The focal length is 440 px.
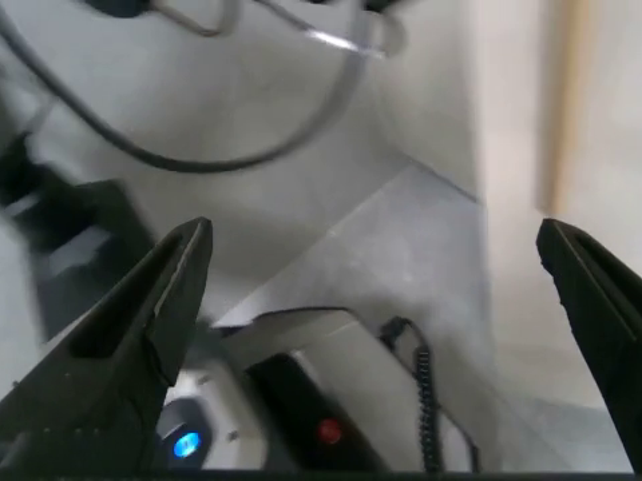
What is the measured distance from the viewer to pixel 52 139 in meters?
0.667

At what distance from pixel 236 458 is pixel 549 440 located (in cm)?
50.6

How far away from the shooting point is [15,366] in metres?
0.807

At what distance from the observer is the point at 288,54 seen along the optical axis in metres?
0.764

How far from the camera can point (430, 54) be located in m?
0.667

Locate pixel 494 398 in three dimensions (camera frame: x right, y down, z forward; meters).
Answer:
(0.278, 0.254, 0.686)

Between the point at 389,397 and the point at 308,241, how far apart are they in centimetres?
51.2

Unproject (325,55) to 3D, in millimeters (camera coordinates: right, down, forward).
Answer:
(10, -339, 800)

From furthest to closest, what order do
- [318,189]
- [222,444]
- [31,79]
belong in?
1. [318,189]
2. [31,79]
3. [222,444]

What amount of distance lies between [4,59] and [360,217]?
2.196 feet

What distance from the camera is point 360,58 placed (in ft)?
2.682

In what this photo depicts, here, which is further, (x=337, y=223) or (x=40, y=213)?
(x=337, y=223)

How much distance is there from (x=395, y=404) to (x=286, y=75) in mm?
575

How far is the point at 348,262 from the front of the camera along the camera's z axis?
94.6 cm

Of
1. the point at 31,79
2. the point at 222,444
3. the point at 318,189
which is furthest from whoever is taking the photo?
the point at 318,189

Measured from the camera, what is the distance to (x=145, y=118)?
0.710 m

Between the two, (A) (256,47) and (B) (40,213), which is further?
(A) (256,47)

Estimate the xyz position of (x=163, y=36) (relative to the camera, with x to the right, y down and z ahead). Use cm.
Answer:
(-23.1, -30.2, 65.9)

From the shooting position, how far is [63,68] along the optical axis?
24.60 inches

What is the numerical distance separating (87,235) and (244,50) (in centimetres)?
40.7

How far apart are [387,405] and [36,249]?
448mm

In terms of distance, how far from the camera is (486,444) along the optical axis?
65.5 centimetres

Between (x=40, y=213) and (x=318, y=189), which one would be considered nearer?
(x=40, y=213)
